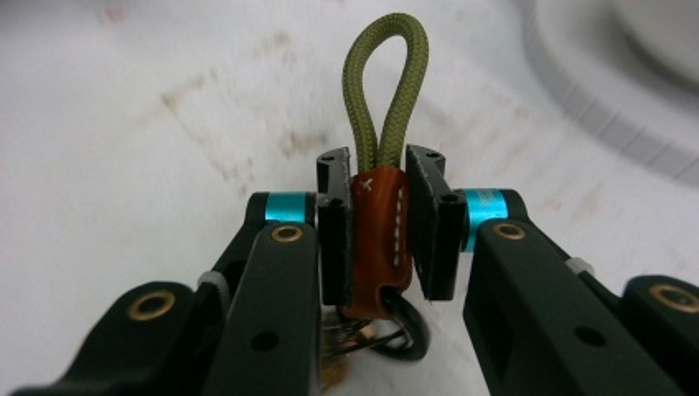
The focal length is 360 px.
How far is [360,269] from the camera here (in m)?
0.10

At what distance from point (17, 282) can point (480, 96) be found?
205mm

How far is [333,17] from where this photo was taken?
207 millimetres

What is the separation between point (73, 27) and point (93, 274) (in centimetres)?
17.3

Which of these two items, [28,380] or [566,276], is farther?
[28,380]

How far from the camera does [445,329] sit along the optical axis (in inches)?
4.56

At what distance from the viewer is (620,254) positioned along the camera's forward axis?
125 mm

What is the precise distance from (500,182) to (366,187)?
0.07 metres

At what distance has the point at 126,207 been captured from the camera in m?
0.15

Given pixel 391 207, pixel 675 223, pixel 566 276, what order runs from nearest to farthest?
pixel 566 276 < pixel 391 207 < pixel 675 223

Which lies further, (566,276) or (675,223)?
(675,223)

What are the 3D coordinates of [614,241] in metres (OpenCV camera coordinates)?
(0.095, 0.015, 0.127)

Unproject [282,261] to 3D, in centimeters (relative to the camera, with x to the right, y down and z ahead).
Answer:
(-1.2, 1.2, 6.7)

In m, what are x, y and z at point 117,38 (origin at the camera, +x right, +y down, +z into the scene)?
(-0.135, -0.094, 0.209)

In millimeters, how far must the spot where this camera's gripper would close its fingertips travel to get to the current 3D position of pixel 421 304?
32

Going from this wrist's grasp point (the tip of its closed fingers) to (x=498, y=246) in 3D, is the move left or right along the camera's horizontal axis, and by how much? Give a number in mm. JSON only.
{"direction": "right", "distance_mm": 21}

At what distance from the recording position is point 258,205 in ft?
0.31

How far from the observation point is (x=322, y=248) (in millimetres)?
87

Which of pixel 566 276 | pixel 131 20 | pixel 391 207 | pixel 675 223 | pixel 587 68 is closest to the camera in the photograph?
pixel 566 276

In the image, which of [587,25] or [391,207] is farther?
[587,25]

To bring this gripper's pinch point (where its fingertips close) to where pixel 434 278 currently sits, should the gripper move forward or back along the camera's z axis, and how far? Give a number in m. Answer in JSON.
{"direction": "back", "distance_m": 0.024}

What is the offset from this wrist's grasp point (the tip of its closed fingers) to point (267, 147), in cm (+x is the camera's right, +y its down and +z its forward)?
(-4.5, -3.1, 4.7)

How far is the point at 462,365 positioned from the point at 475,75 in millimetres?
132

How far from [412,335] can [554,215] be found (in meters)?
0.07

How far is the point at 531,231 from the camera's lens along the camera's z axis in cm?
7.5

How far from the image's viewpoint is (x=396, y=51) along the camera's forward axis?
187 millimetres
